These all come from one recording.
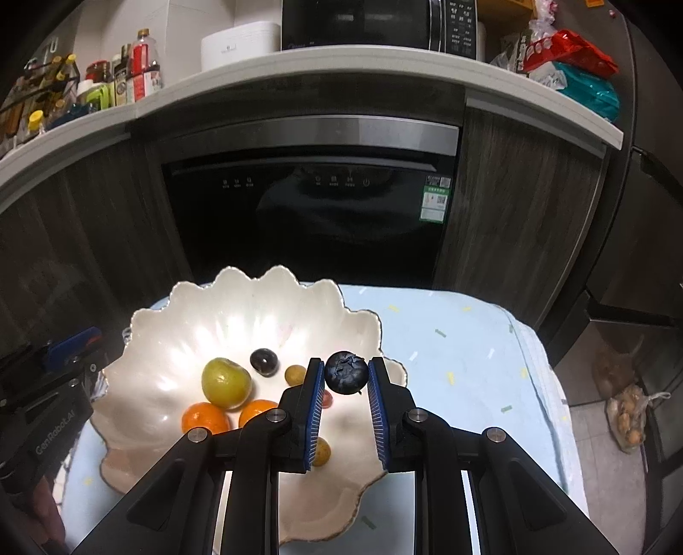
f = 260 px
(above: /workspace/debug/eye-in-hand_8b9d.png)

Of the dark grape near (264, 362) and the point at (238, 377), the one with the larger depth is the dark grape near (264, 362).
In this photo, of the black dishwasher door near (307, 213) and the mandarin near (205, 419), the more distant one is the black dishwasher door.
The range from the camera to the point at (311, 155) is 39.4 centimetres.
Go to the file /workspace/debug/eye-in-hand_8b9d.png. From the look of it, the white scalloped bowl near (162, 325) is 23.9 centimetres from the camera.
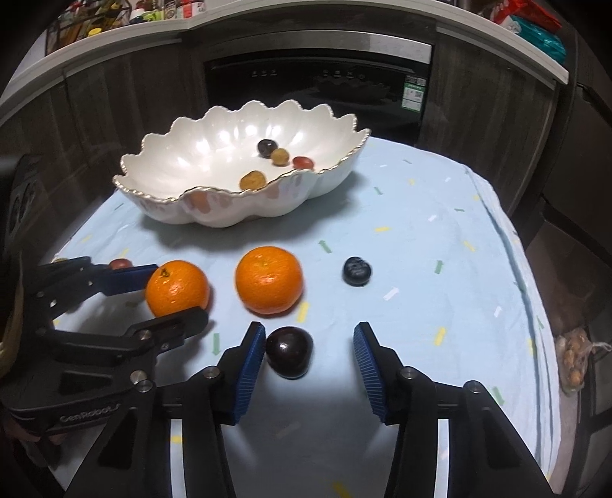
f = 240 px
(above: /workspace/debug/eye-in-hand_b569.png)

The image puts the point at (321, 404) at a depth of 11.3 centimetres.
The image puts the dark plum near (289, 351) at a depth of 11.3 centimetres.
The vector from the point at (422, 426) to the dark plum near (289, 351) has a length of 8.0 centimetres.
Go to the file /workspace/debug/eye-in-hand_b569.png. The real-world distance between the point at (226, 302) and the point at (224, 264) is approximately 3.6 centimetres.
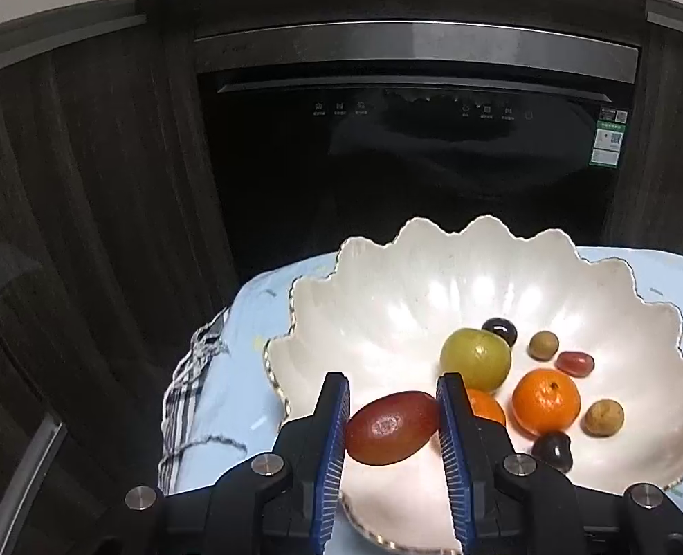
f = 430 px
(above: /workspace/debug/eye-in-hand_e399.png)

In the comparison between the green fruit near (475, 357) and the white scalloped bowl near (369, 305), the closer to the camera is the green fruit.
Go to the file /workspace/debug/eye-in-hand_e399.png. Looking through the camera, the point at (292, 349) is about 25.8 centimetres away.
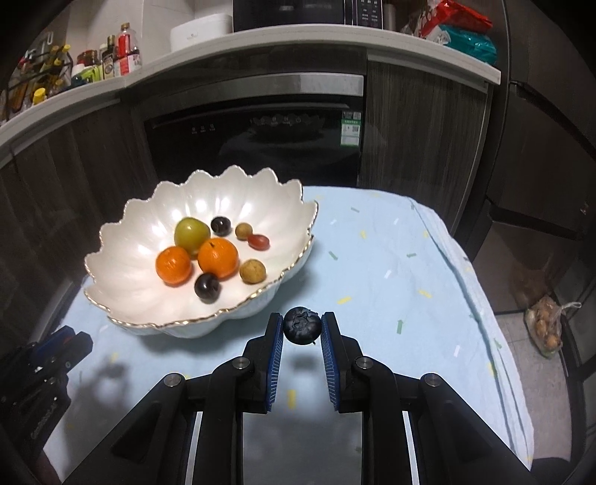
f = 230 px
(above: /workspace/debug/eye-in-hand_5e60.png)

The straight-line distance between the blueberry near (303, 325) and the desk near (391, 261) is 18.7 centimetres.
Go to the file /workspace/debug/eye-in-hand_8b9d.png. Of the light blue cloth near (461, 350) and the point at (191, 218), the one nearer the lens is the light blue cloth near (461, 350).
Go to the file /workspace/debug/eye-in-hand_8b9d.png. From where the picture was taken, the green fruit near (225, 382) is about 19.7 centimetres away.
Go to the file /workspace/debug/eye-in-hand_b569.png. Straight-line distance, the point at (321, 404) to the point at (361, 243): 13.1 centimetres.
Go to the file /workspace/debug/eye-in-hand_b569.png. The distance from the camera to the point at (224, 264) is 18.0 centimetres.
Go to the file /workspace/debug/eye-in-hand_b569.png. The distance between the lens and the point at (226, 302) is 15.7 centimetres.
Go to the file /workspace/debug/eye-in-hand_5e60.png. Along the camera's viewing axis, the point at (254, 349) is 8.5 centimetres out.
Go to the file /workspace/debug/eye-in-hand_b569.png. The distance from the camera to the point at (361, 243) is 19.5 centimetres.
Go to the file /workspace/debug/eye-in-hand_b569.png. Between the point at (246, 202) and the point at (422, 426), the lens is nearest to the point at (422, 426).
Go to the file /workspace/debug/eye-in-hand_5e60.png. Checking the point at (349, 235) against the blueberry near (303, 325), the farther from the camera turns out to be the point at (349, 235).
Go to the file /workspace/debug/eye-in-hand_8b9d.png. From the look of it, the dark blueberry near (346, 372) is 11.4 centimetres from the camera.
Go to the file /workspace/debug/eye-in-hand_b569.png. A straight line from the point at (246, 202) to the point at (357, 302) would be 10.3 centimetres long.
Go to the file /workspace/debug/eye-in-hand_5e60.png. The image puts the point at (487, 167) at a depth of 40.3 centimetres.
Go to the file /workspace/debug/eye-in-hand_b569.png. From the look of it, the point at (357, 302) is 15.8 centimetres from the camera.
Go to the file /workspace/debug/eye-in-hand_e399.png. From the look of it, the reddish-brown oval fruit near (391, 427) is 10.7 centimetres from the camera.
